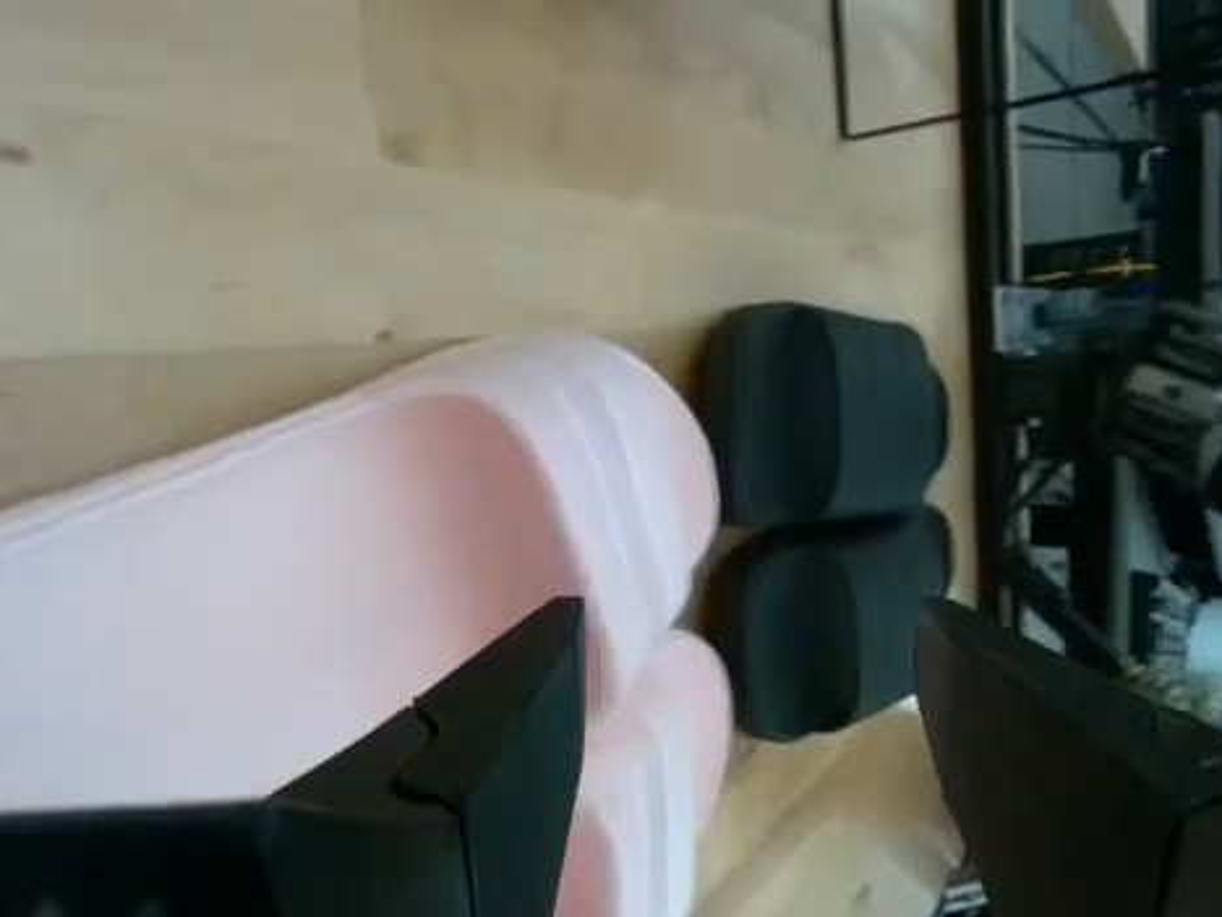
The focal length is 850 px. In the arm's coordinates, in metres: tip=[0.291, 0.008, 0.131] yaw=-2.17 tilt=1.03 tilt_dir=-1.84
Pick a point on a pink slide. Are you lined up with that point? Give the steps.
Pink slide: at (137, 643)
Spot straight below the gripper: (280, 559)
Error right in the image ≈ -0.021 m
Error up in the image ≈ -0.013 m
Image right, in the arm's axes = (cos(yaw), sin(yaw)) = (cos(-2.17), sin(-2.17)) = (-0.564, -0.826)
Image up, in the arm's axes = (-sin(yaw), cos(yaw)) = (0.826, -0.564)
Move = error right × image right + error up × image up = -0.021 × (-0.564, -0.826) + (-0.013) × (0.826, -0.564) = (0.001, 0.025) m
Target = tip + move = (0.291, 0.008) + (0.001, 0.025) = (0.292, 0.033) m
Distance to move = √(0.001² + 0.025²) = 0.025 m
Lined up (within 0.02 m)? 0.025 ≥ 0.02, so no
